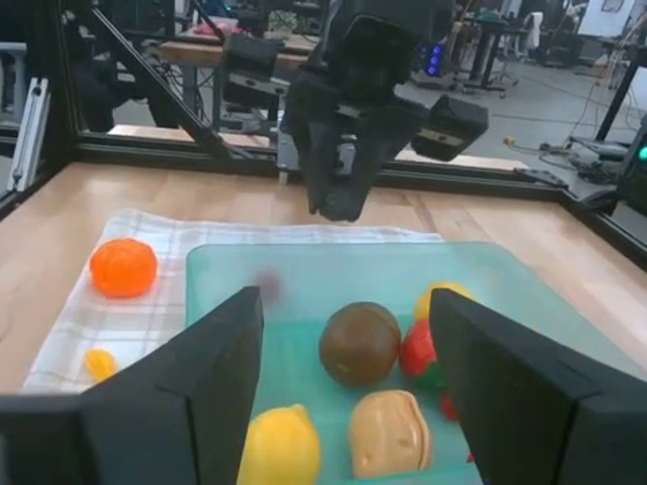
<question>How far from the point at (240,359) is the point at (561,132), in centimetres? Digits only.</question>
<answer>493.3</answer>
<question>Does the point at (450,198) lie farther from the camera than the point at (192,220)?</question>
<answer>yes</answer>
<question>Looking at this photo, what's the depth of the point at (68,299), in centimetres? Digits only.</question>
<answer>32.8</answer>
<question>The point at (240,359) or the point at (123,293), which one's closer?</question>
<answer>point at (240,359)</answer>
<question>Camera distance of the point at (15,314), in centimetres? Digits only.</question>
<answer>32.0</answer>
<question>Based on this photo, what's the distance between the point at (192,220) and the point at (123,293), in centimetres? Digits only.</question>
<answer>16.0</answer>
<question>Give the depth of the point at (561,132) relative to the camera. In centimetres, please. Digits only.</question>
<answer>431.8</answer>
